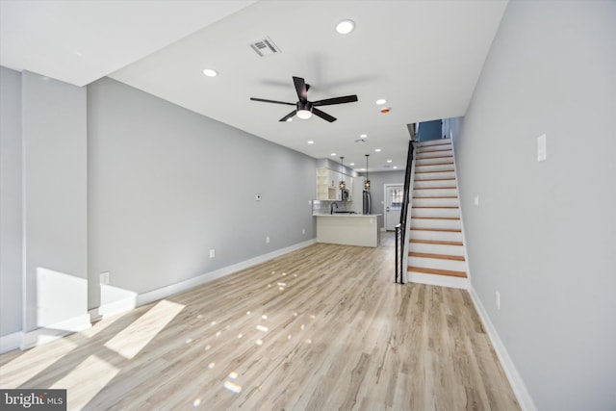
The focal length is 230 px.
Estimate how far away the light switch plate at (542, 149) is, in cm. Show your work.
Endpoints: (541, 134), (541, 161)
True size: about 14.2 cm
Size in the image = 161 - 134 = 27 px
Distance = focal length * true size / size in the image = 230 * 14.2 / 27 = 121.0 cm
